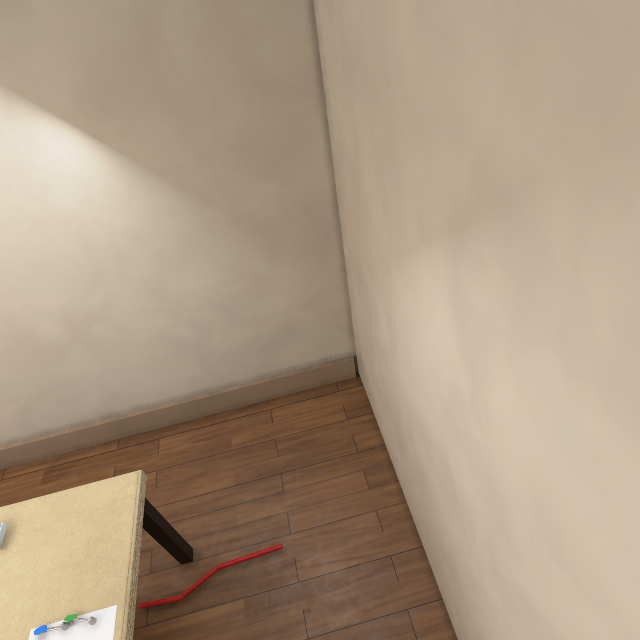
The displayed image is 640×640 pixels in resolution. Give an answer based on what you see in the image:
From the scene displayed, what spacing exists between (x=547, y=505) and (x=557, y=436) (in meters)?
0.163

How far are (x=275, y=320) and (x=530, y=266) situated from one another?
6.164ft

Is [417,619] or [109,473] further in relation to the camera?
[109,473]

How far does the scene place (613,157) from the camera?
41.6 cm

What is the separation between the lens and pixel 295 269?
2203 millimetres

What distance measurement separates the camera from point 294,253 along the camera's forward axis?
213.9 centimetres

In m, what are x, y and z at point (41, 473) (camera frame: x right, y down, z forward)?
(-1.668, 0.919, 2.619)

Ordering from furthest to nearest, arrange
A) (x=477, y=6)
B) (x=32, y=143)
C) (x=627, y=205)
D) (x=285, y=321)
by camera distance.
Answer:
1. (x=285, y=321)
2. (x=32, y=143)
3. (x=477, y=6)
4. (x=627, y=205)

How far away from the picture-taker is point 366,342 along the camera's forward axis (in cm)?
220.4

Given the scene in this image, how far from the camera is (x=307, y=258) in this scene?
7.135 ft

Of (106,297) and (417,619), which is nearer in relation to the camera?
(417,619)

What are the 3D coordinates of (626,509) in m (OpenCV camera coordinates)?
(0.369, 0.228, 0.526)

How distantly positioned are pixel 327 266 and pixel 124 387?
4.431 ft

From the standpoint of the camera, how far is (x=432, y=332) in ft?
3.611

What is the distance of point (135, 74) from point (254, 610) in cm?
221.6

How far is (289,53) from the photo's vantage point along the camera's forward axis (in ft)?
5.166

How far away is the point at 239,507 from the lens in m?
2.299

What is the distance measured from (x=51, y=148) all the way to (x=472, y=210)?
1593 millimetres

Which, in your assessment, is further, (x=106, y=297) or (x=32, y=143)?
(x=106, y=297)

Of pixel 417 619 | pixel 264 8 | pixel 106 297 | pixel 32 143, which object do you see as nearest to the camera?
pixel 264 8

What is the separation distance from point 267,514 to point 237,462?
365 mm

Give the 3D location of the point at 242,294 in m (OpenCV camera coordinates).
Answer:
(-0.396, -0.130, 2.236)

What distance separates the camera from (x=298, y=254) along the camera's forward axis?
214.8 centimetres
